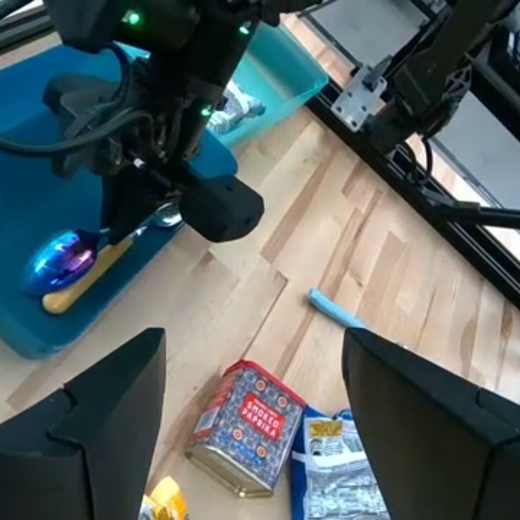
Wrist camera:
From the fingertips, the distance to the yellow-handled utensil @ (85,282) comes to 284 millimetres.
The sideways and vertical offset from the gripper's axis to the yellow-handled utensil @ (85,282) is 114 millimetres to the left and 84 millimetres down.
